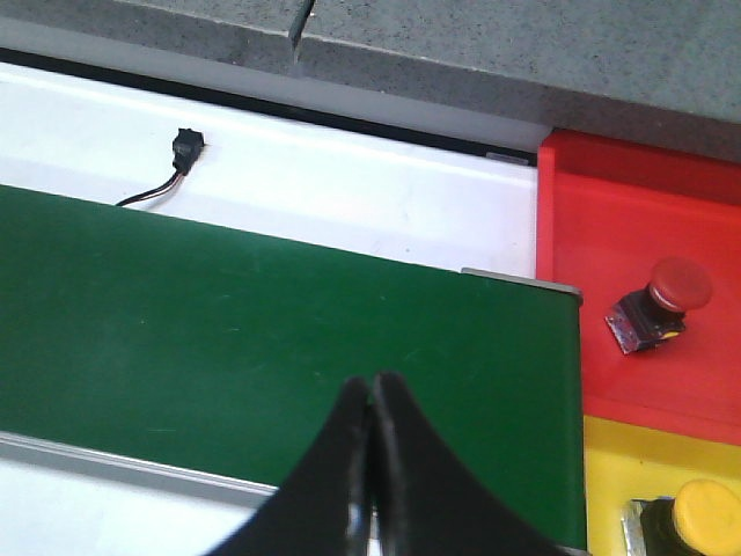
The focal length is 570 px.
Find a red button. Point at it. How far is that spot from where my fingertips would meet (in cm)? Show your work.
Where the fingertips would meet: pixel (381, 421), depth ≈ 11.7 cm
Red button: pixel (680, 289), depth ≈ 36.4 cm
Ahead = object depth − fingertip depth = 36.4 − 11.7 = 24.7 cm
Right of the fingertips ≈ 19.5 cm
Down from the fingertips ≈ -1.7 cm
Total distance = √(ahead² + right² + down²) = √(24.7² + 19.5² + (-1.7)²) = 31.5 cm
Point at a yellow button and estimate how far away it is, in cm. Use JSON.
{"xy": [706, 509], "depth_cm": 29.2}
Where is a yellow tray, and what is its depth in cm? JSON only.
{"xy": [633, 462], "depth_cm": 37.7}
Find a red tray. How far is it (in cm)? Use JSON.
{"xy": [621, 205], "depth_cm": 50.0}
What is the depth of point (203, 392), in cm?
31.0
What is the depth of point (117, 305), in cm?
33.2
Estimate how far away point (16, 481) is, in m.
0.342
